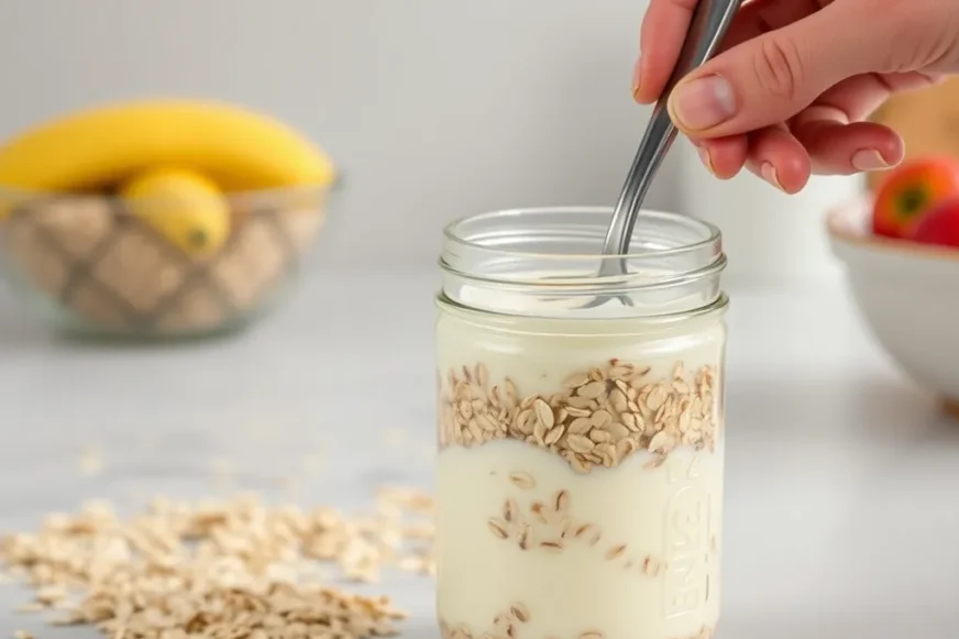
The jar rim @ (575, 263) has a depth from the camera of 0.765 m.
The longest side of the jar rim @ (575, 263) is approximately 0.088 m.
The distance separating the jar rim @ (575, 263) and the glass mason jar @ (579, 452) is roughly 0.071 m.
